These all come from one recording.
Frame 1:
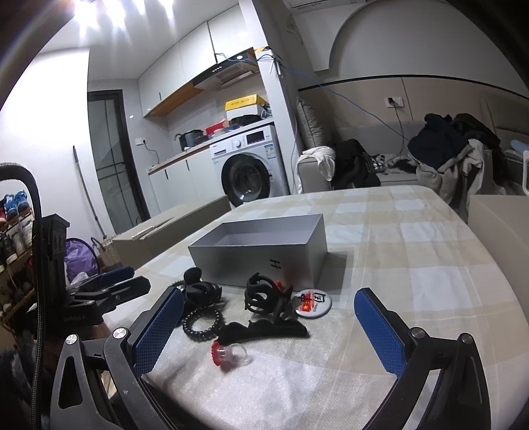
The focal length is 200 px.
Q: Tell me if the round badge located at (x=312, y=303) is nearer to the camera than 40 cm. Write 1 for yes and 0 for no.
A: 1
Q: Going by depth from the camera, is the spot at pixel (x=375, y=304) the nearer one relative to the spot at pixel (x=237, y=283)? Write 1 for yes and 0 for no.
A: 1
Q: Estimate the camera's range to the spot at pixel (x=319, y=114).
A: Approximately 137.3 cm.
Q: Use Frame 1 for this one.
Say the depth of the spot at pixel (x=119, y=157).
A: The camera is 182.2 cm from the spot at pixel (x=119, y=157).
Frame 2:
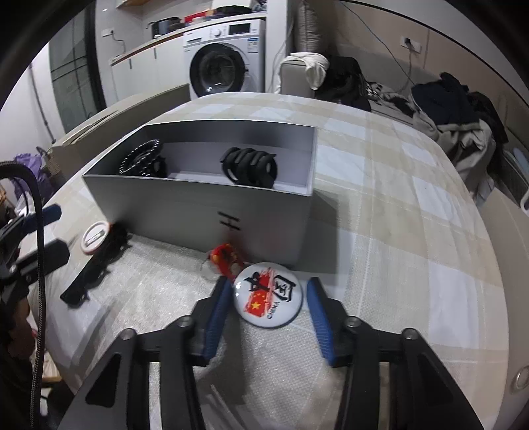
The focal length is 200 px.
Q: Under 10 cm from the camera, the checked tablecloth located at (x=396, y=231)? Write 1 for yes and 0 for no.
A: 0
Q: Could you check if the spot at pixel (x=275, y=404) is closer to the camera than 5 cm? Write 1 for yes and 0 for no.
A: 0
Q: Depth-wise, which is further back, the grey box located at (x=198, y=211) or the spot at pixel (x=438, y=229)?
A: The spot at pixel (x=438, y=229) lies farther out.
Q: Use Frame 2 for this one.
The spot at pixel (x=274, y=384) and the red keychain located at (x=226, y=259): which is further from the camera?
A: The red keychain located at (x=226, y=259) is further away.
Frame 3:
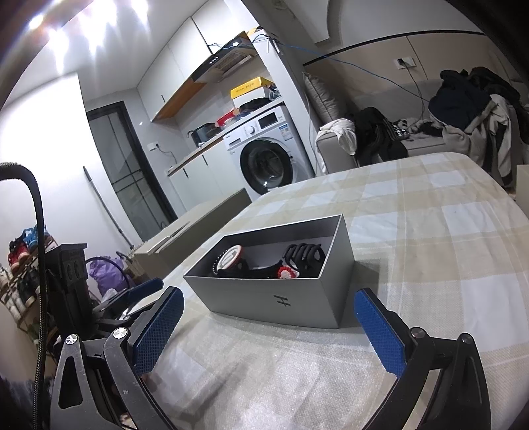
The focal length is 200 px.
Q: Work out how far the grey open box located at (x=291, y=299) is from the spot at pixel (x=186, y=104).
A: Around 284.9 cm.
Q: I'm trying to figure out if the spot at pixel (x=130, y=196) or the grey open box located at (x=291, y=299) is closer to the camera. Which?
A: The grey open box located at (x=291, y=299) is in front.
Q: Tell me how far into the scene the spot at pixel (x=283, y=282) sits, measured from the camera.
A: That's 15.4 cm.
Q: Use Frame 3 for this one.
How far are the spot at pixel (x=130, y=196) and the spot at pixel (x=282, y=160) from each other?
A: approx 181.4 cm
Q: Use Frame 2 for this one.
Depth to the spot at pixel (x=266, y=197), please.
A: 9.3 cm from the camera.
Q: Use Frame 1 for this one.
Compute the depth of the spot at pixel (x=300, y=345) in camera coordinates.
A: It's 16.2 cm away.
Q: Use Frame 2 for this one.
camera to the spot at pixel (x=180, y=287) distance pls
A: Maybe 12.7 cm.
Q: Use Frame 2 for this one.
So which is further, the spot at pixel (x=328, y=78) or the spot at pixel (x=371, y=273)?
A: I'd go with the spot at pixel (x=328, y=78).
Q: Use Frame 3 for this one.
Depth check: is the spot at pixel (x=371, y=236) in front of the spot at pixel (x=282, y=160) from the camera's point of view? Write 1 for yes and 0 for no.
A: 1
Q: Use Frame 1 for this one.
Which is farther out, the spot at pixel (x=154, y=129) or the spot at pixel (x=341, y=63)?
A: Farther: the spot at pixel (x=154, y=129)
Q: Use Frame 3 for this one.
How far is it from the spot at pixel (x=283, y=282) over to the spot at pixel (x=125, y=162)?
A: My estimate is 257.9 cm.
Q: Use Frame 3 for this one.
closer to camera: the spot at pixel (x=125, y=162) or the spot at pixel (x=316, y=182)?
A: Looks like the spot at pixel (x=316, y=182).
